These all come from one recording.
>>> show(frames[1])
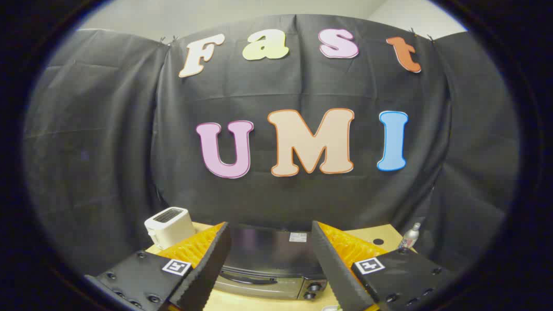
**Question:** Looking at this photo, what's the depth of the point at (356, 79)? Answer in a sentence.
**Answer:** From where the picture was taken, the point at (356, 79) is about 61.0 centimeters away.

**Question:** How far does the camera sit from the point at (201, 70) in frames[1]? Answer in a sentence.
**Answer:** Measured from the camera, the point at (201, 70) in frames[1] is 72.1 centimeters away.

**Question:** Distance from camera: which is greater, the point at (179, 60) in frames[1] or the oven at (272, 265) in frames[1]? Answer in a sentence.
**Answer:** Between the point at (179, 60) in frames[1] and the oven at (272, 265) in frames[1], the one lying at greater depth is the point at (179, 60) in frames[1].

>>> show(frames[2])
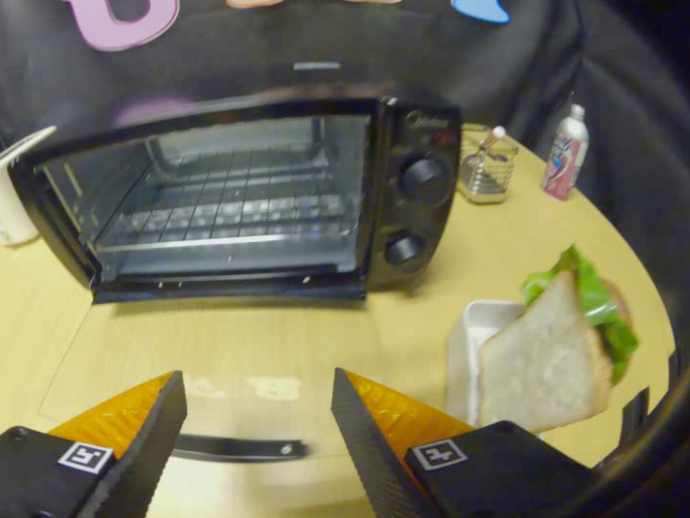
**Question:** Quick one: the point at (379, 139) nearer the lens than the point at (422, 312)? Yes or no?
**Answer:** Yes.

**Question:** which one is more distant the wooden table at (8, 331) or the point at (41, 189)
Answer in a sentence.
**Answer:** For the wooden table at (8, 331) versus the point at (41, 189), the deeper object is the wooden table at (8, 331).

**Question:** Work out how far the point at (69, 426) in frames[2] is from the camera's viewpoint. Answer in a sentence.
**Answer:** The point at (69, 426) in frames[2] is at a depth of 6.0 centimeters.

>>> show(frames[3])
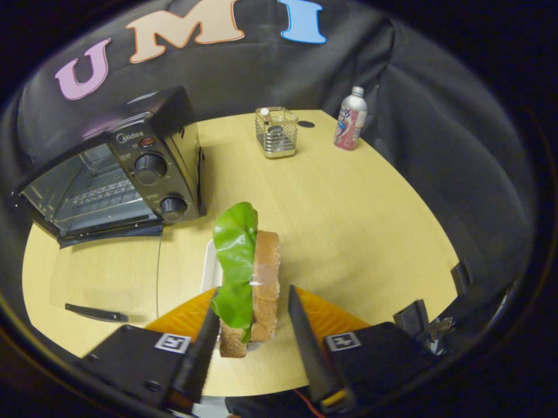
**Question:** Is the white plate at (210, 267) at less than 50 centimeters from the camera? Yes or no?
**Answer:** Yes.

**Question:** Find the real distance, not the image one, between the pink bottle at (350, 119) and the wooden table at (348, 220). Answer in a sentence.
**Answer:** distance from the pink bottle at (350, 119) to the wooden table at (348, 220) is roughly 26.9 centimeters

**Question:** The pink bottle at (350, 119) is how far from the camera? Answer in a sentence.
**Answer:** The scene depth at the pink bottle at (350, 119) is 37.1 centimeters.

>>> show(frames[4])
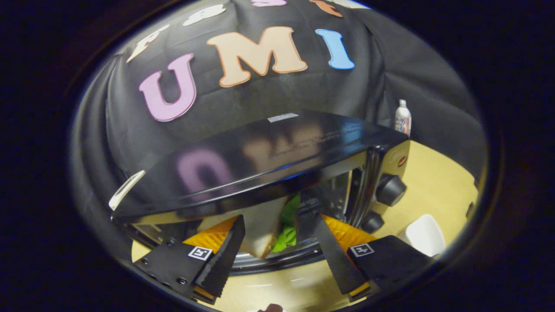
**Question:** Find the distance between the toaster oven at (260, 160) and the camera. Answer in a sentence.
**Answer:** From where the picture was taken, the toaster oven at (260, 160) is about 9.9 centimeters away.

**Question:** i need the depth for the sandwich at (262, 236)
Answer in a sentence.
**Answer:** The distance from the camera to the sandwich at (262, 236) comes out to 12.8 centimeters.

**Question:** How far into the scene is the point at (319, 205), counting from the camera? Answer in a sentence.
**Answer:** The distance from the camera to the point at (319, 205) comes out to 21.2 centimeters.

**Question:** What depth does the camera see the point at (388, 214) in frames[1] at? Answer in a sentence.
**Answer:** The distance from the camera to the point at (388, 214) in frames[1] is 67.6 centimeters.

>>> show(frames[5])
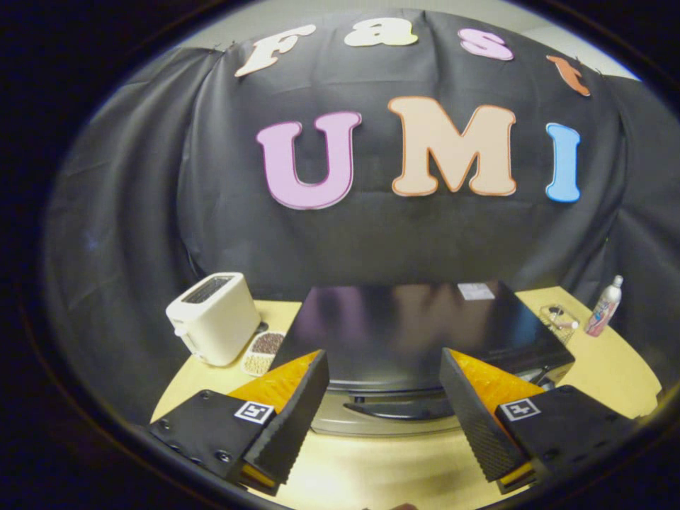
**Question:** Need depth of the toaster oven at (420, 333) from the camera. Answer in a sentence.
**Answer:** In this image, the depth of the toaster oven at (420, 333) is roughly 22.5 centimeters.

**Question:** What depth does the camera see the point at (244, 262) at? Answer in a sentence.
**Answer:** Relative to the camera, the point at (244, 262) sits at a depth of 70.9 centimeters.

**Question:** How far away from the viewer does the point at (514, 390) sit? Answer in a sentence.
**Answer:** The distance between the lens and the point at (514, 390) is 6.3 centimeters.

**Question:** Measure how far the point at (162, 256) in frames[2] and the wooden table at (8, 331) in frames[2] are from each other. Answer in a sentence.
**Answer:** The distance separating the point at (162, 256) in frames[2] and the wooden table at (8, 331) in frames[2] is roughly 25.1 centimeters.

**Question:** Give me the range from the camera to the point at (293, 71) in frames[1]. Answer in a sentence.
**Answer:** The camera sees the point at (293, 71) in frames[1] at a depth of 64.8 centimeters.

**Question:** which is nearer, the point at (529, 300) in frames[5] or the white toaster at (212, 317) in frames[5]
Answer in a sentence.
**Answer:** Checking the point at (529, 300) in frames[5] against the white toaster at (212, 317) in frames[5], the one with less depth is the white toaster at (212, 317) in frames[5].

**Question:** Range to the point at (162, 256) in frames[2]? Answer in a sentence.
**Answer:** In camera coordinates, the point at (162, 256) in frames[2] has a depth of 26.2 centimeters.

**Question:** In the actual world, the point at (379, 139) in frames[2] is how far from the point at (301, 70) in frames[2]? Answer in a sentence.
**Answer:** In the real scene, the point at (379, 139) in frames[2] and the point at (301, 70) in frames[2] are separated by 16.6 centimeters, point to point.

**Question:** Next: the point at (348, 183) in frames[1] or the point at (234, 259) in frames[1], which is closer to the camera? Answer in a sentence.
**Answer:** In the comparison between the point at (348, 183) in frames[1] and the point at (234, 259) in frames[1], the closer to the camera is the point at (234, 259) in frames[1].

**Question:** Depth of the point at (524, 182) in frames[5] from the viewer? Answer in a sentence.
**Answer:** The point at (524, 182) in frames[5] sits 46.2 centimeters from the camera.

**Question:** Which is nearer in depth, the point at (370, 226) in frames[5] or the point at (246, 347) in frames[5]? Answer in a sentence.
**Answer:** The point at (370, 226) in frames[5] and the point at (246, 347) in frames[5] differ in depth, and the closer of them is the point at (246, 347) in frames[5].

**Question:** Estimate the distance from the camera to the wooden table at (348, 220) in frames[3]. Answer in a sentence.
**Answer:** The picture puts the wooden table at (348, 220) in frames[3] at a depth of 30.4 centimeters.

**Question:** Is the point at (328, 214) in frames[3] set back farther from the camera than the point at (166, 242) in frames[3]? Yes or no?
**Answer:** Yes.

